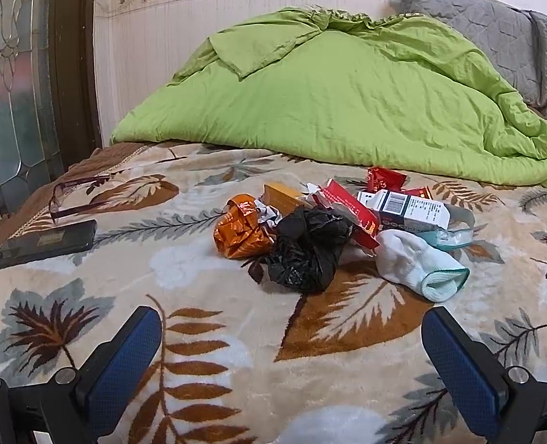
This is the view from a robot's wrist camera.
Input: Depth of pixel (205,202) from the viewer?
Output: about 446 millimeters
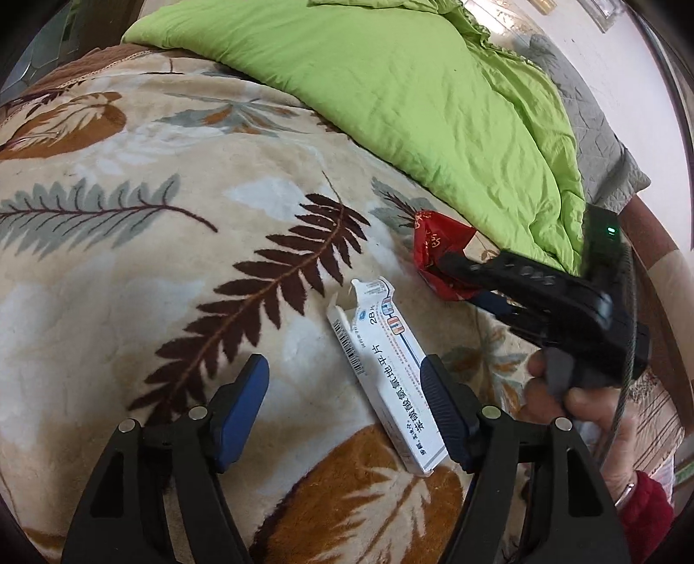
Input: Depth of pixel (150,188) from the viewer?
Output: about 125 millimeters
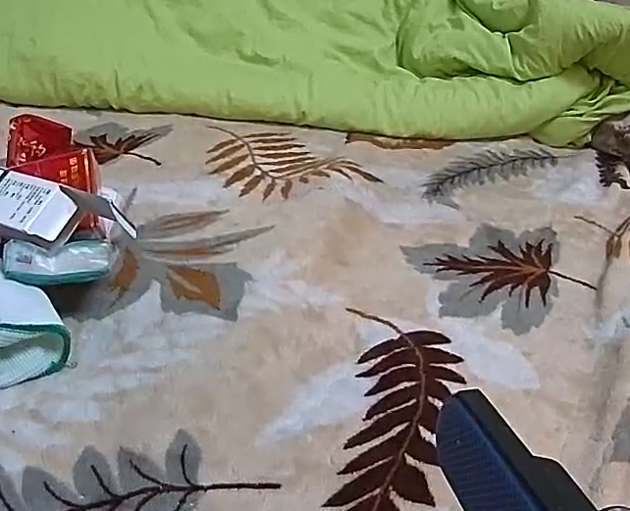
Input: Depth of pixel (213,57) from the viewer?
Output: about 631 millimeters
